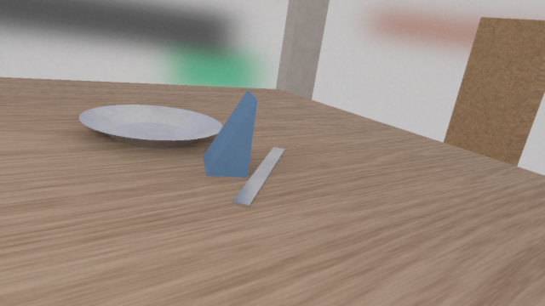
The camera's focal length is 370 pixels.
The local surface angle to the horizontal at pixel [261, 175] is 1°.
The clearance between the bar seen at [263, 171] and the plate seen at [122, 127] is 6.5 cm.
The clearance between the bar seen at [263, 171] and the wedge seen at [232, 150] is 0.4 cm.
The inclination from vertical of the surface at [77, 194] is 90°.
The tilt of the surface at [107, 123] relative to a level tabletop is 26°.
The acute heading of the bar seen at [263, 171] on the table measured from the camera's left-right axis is 79°.
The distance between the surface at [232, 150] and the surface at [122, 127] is 18.4 cm.
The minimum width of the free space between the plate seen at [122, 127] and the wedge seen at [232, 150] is 1.1 cm.
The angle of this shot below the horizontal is 17°.
